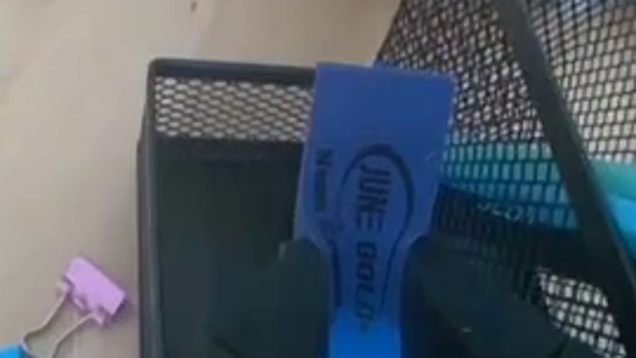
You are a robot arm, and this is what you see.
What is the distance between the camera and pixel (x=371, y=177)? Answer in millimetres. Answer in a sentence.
I'd estimate 101mm.

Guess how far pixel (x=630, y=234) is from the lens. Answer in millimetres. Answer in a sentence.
It's about 104mm away.

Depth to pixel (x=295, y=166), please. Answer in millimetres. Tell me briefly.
Approximately 210mm.

